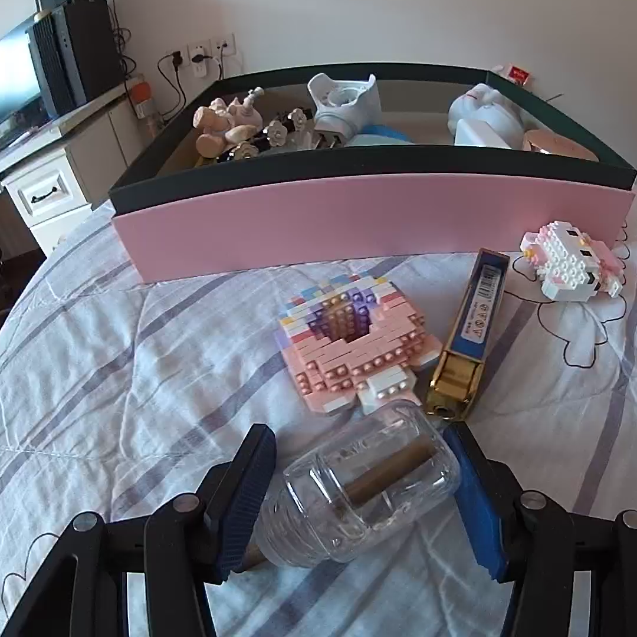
is the pink brick model at <351, 339> thinner than 35 mm across
(yes/no)
Answer: no
How far away from the viewer does the striped sheet at <115, 387> sit? Give it in mm.
Answer: 130 mm
The striped sheet at <115, 387> and the pink brick model at <351, 339>: distance? Give it in mm.
Answer: 103 mm
